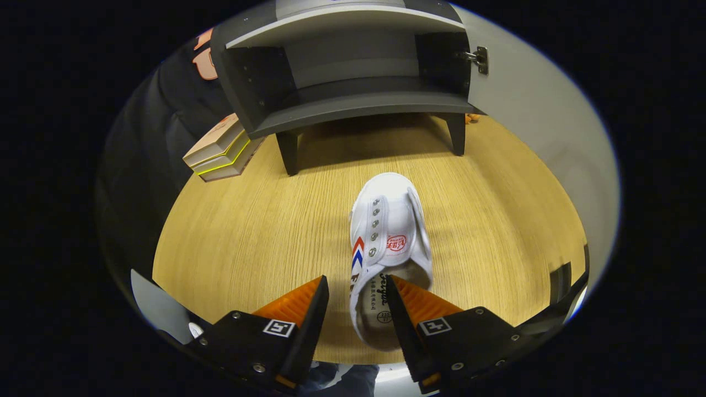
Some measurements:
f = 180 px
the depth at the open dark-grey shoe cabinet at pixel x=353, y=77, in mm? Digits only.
362

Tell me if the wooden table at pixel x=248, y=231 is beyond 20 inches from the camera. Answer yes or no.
no

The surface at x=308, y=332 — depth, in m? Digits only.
0.072

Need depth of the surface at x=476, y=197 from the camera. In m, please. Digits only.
0.220

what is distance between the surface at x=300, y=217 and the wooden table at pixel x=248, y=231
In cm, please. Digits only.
9.6

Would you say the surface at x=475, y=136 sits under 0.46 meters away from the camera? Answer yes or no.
yes

